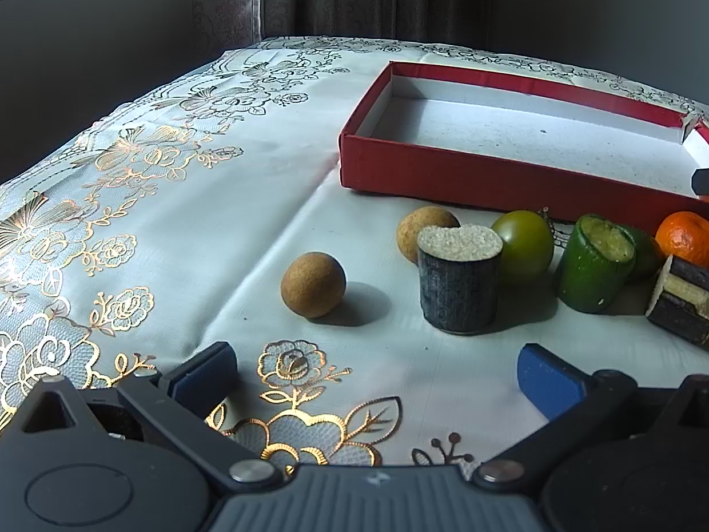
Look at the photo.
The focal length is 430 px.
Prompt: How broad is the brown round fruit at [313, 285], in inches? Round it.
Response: Width-wise, the brown round fruit at [313, 285] comes in at 1 in.

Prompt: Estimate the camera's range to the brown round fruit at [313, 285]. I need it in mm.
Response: From the viewpoint of this photo, the brown round fruit at [313, 285] is 163 mm away.

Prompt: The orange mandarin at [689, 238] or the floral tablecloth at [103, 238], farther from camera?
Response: In this photo, of the orange mandarin at [689, 238] and the floral tablecloth at [103, 238], the more distant one is the floral tablecloth.

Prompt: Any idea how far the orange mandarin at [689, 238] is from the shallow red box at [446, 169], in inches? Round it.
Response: Going straight from the orange mandarin at [689, 238] to the shallow red box at [446, 169] covers 5 in.

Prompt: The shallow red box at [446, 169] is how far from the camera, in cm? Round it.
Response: Measured from the camera, the shallow red box at [446, 169] is 23 cm away.

